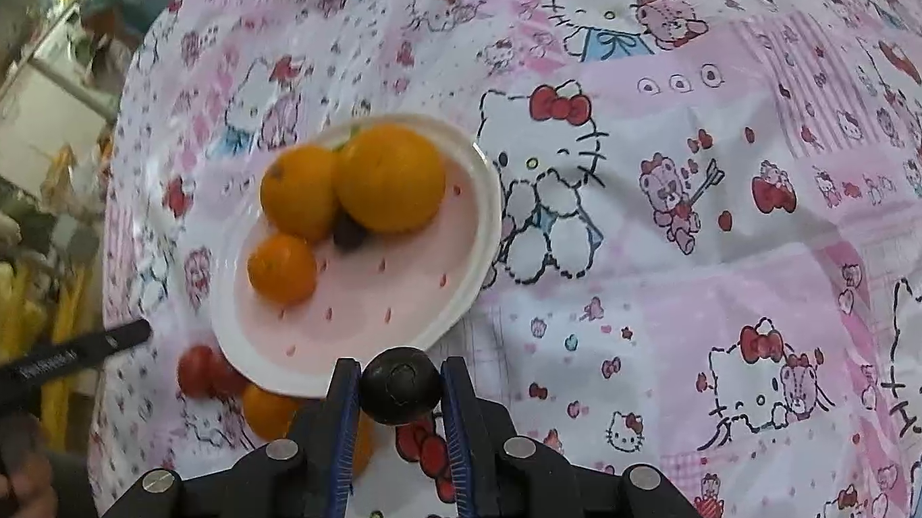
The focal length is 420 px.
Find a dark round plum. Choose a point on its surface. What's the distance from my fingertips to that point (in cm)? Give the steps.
Where the fingertips would meet: pixel (403, 381), depth ~ 12.9 cm
Dark round plum: pixel (401, 386), depth ~ 11.2 cm
Ahead = object depth - fingertip depth = 11.2 - 12.9 = -1.7 cm
Right of the fingertips ~ -0.1 cm
Down from the fingertips ~ -0.3 cm
Total distance = sqrt(ahead**2 + right**2 + down**2) = sqrt((-1.7)**2 + (-0.1)**2 + (-0.3)**2) = 1.7 cm
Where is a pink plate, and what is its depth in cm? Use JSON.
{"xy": [350, 317], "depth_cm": 24.5}
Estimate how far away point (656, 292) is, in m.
0.176
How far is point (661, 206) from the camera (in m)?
0.183
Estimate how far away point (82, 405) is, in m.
1.120
